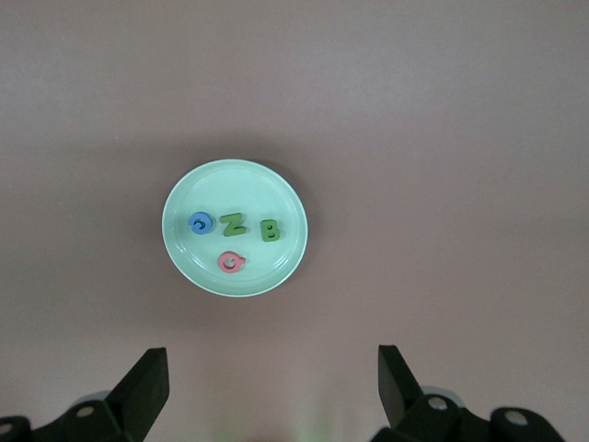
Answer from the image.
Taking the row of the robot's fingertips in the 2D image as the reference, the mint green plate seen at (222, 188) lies above it.
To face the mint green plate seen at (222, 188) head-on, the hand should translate 0.088 m left and 0.068 m up.
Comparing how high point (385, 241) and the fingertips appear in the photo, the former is higher.
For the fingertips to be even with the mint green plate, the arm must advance 0.336 m.
